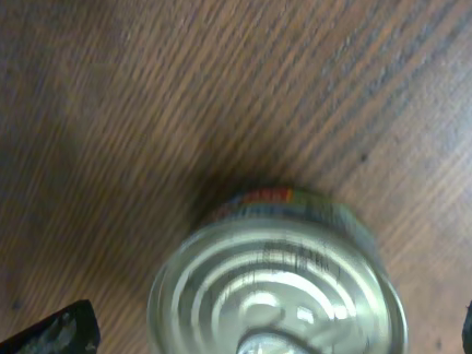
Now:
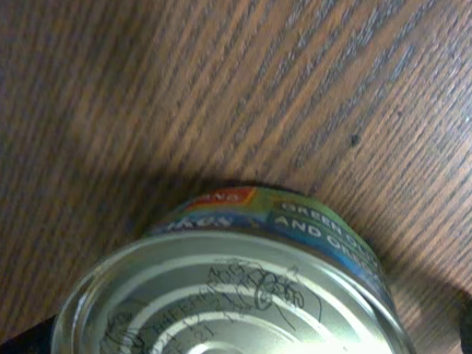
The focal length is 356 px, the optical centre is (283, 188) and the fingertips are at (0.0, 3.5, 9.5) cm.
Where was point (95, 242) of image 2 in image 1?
[160, 224]
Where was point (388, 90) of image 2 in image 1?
[390, 124]
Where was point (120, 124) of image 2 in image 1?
[189, 137]
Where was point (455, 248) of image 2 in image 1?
[434, 241]
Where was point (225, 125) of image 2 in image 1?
[270, 142]
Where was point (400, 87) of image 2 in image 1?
[399, 123]
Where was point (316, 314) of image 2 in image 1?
[336, 279]
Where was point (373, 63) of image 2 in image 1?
[380, 105]
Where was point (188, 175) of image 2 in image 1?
[238, 177]
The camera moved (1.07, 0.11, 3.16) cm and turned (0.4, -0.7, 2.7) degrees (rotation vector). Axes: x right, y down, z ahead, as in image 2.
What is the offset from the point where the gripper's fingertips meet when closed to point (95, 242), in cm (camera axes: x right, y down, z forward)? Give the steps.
In image 1: (160, 224)
Lens distortion: small
Without the rotation = (160, 224) rotated by (-0.4, 0.7, -2.7) degrees = (167, 232)
Disparity in x = 167 - 95 = 72 px
Pixels from centre = 167 - 283 = -116 px
Depth = (focal length * move right - pixels from centre * move ahead) / disparity = (356 * 1.07 - (-116) * 3.16) / 72 = (380.92 - (-366.56)) / 72 = 747.48 / 72 = 10.4 cm
Right of the camera = (x - centre x) * depth / focal length = (95 - 283) * 10.4 / 356 = -5.5 cm
Down from the camera = (y - centre y) * depth / focal length = (242 - 188) * 10.4 / 356 = 1.6 cm
Offset = (right, down, depth) - fingertips = (-5.5, 1.6, 10.4) - (0.0, 3.5, 9.5) = (-5.5, -1.9, 0.9) cm
If I closed now, would that point be between the fingertips? no
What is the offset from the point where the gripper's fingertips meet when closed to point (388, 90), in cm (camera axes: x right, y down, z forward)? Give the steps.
In image 1: (390, 124)
Lens distortion: small
Without the rotation = (390, 124) rotated by (-0.4, 0.7, -2.7) degrees = (392, 121)
Disparity in y = 121 - 90 = 31 px
Pixels from centre = 121 - 188 = -67 px
Depth = (focal length * move down - pixels from centre * move ahead) / disparity = (356 * 0.11 - (-67) * 3.16) / 31 = (39.16 - (-211.72)) / 31 = 250.88 / 31 = 8.1 cm
Right of the camera = (x - centre x) * depth / focal length = (388 - 283) * 8.1 / 356 = 2.4 cm
Down from the camera = (y - centre y) * depth / focal length = (90 - 188) * 8.1 / 356 = -2.2 cm
Offset = (right, down, depth) - fingertips = (2.4, -2.2, 8.1) - (0.0, 3.5, 9.5) = (2.4, -5.7, -1.4) cm
If I closed now, would that point be between the fingertips? no
